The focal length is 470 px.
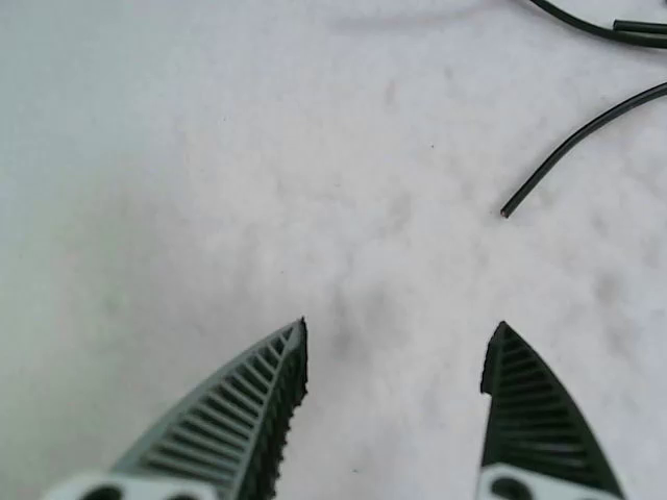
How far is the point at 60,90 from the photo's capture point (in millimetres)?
190

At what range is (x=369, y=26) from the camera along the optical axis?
173mm

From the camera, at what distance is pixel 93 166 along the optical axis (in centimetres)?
18.2

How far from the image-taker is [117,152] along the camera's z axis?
0.18 metres

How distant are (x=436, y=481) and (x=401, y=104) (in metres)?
0.12

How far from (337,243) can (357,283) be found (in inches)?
0.61

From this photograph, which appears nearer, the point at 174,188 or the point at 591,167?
the point at 591,167

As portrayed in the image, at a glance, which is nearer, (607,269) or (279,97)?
(607,269)

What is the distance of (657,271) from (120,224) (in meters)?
0.18

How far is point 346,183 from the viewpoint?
164mm

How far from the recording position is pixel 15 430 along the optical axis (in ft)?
0.55

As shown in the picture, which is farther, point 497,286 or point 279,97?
point 279,97

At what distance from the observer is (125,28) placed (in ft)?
0.62

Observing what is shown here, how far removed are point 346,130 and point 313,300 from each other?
0.06 m

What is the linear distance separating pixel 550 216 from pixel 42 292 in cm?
18.1

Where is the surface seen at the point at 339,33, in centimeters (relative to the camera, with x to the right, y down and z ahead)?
(0.6, -7.7, 17.4)

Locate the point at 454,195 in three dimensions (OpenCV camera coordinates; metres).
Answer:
(0.044, -0.016, 0.158)

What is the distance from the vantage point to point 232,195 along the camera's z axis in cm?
17.1

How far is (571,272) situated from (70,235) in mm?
175

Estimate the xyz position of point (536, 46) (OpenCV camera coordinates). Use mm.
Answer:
(72, -67, 161)

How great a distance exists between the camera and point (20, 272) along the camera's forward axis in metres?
0.18
